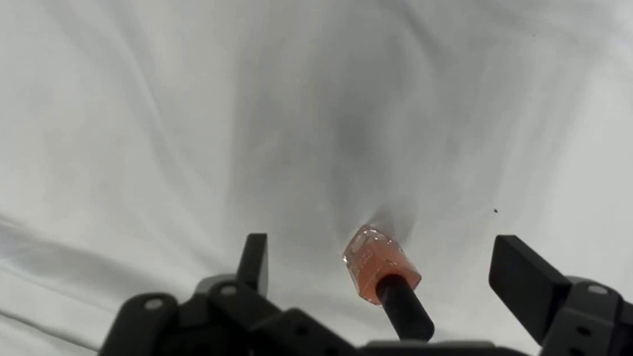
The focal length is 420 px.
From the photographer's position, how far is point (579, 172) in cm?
27.3

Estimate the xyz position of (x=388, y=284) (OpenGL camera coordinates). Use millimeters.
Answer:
(38, -56, -222)

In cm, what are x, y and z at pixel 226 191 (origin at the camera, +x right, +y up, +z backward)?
(-5.2, -0.8, -23.9)

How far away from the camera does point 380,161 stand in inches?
9.77

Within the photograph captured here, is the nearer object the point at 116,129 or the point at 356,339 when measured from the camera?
the point at 116,129

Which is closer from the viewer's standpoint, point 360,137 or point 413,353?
point 413,353

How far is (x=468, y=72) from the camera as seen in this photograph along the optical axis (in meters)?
0.238

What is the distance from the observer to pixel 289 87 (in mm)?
225

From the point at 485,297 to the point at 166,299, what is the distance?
25.3 cm

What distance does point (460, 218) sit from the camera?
0.271 m

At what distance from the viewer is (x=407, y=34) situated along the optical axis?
0.740ft

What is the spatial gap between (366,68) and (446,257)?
136mm

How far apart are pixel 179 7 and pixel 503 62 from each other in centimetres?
17.5

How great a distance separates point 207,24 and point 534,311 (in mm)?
186

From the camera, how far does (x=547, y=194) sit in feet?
0.902

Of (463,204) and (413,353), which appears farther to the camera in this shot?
(463,204)

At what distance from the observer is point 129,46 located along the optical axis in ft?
0.675

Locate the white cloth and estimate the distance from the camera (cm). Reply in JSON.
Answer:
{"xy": [105, 97], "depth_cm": 21.2}
